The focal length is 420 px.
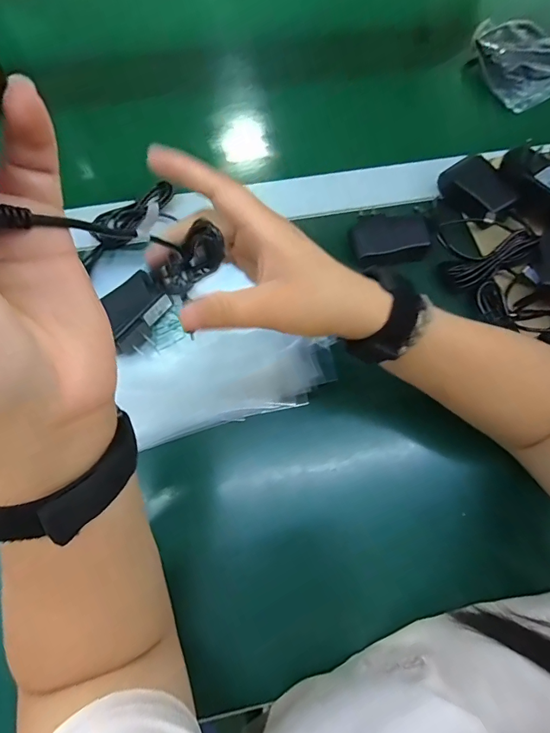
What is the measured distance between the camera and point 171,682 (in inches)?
9.94

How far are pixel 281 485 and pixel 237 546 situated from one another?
0.08m

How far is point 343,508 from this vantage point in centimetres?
47.5

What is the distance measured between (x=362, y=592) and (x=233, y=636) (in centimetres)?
14.0

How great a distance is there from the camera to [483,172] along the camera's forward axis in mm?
424

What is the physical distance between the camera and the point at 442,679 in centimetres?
23.3

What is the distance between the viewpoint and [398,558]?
44.7cm

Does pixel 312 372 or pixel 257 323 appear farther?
pixel 312 372

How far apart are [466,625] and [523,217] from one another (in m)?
0.37

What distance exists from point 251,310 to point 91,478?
0.373ft

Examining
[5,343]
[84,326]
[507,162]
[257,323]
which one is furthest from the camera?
[507,162]

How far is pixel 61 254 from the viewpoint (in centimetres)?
14.5

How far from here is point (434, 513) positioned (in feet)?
1.45

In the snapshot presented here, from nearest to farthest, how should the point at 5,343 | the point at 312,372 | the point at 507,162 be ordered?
the point at 5,343, the point at 312,372, the point at 507,162

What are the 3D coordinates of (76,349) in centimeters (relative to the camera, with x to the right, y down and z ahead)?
(-6.7, -0.6, 14.1)

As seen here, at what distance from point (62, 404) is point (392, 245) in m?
0.34

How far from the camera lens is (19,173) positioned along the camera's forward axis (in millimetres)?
136

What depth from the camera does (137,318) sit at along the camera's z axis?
36.4 cm

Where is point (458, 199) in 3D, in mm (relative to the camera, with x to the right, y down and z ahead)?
(188, -172, 429)

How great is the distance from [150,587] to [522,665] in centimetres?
21.5

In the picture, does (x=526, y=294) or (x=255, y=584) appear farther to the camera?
(x=255, y=584)

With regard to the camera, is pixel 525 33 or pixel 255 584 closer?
pixel 255 584

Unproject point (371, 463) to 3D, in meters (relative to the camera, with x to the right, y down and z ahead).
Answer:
(0.110, 0.111, 0.475)
